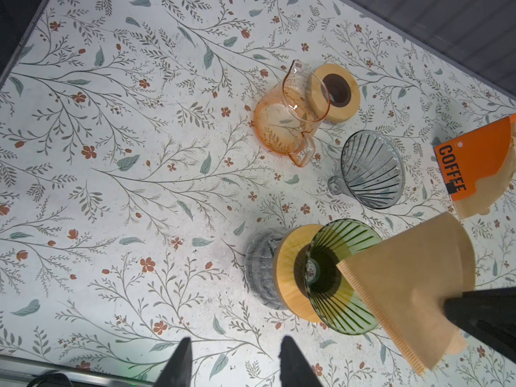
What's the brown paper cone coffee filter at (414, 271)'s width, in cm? 7.4 centimetres
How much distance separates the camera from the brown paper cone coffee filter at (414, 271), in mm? 165 millimetres
